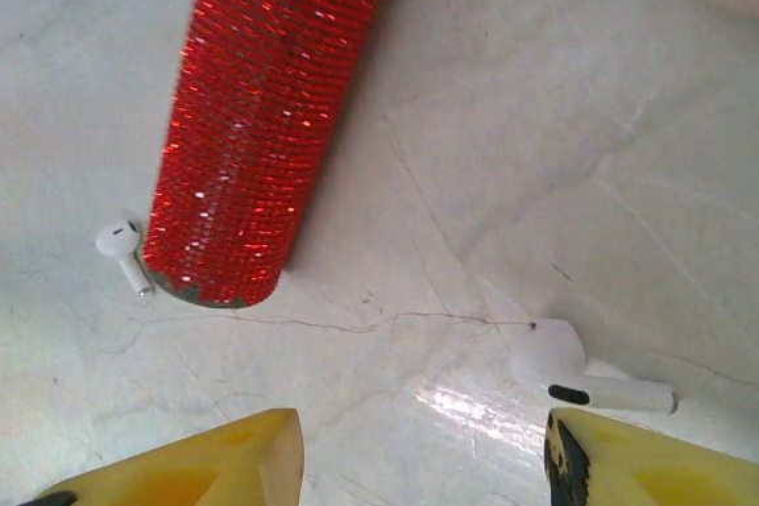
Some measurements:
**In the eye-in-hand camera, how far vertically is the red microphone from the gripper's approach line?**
5.1 centimeters up in the wrist view.

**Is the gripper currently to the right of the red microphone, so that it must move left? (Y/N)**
Y

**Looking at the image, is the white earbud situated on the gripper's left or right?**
Right, judging by the image.

